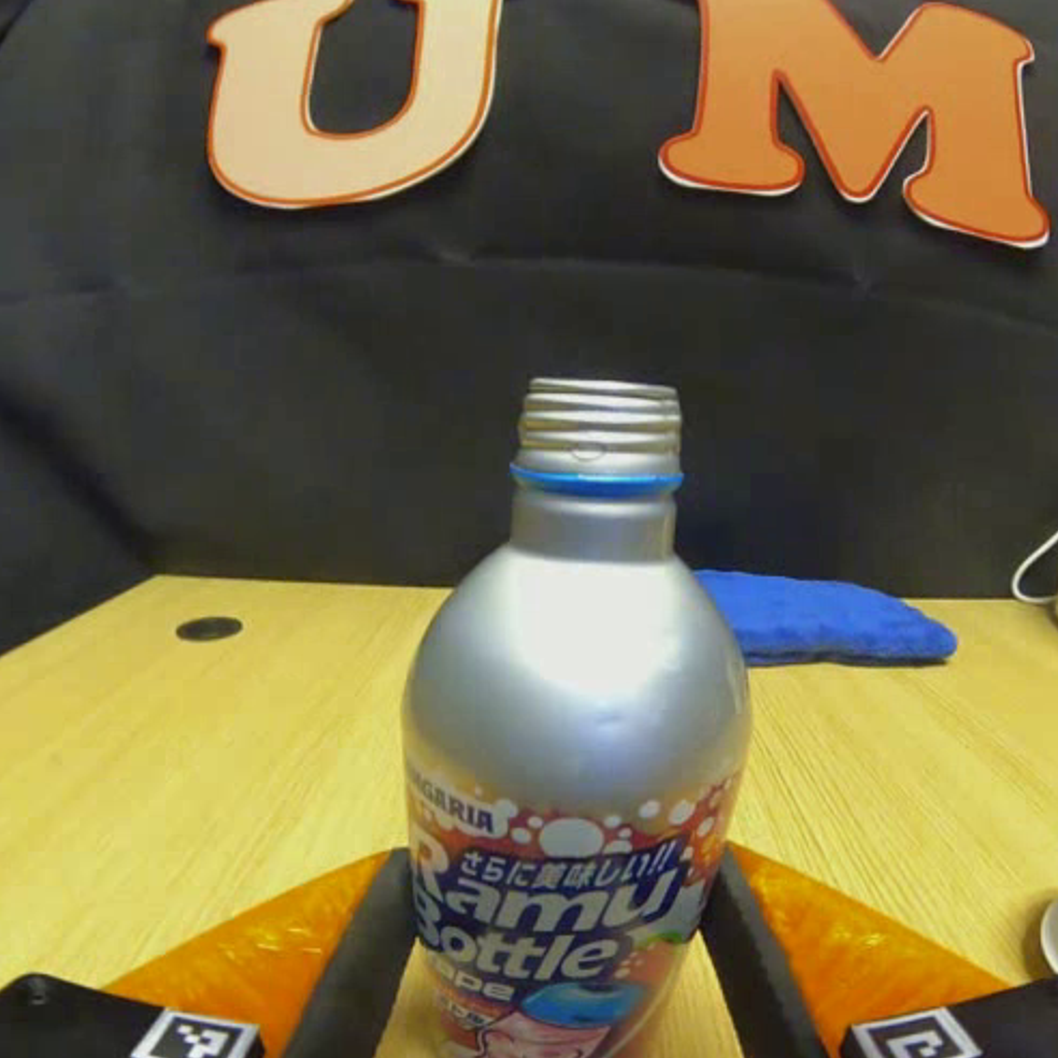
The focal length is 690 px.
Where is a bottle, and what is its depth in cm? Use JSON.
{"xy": [577, 717], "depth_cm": 8.9}
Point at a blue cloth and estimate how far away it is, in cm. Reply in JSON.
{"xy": [807, 620], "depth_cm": 46.1}
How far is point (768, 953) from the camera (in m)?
0.092
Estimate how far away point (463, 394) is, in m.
0.515
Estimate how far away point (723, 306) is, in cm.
48.7
